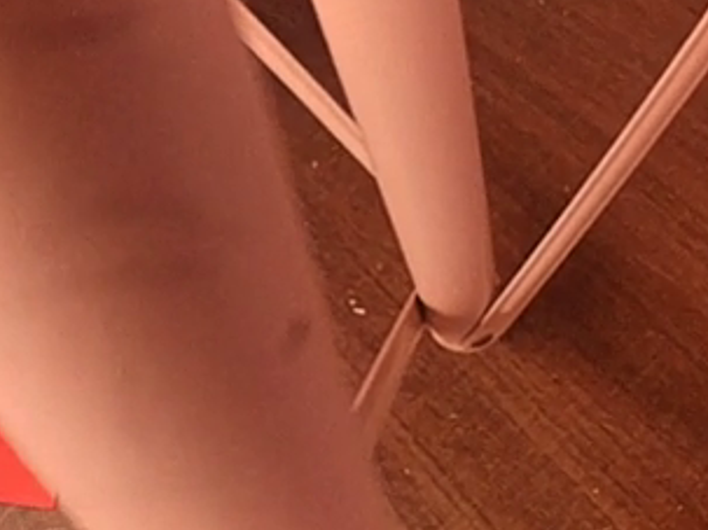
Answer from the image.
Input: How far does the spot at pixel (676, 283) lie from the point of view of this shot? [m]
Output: 0.216
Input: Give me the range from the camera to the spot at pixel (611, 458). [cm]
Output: 19.9
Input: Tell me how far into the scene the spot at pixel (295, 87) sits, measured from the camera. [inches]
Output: 10.6
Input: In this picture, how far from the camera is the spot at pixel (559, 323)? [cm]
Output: 21.9
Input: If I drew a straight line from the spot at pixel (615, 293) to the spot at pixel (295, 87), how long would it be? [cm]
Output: 12.9
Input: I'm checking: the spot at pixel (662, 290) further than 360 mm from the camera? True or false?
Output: false
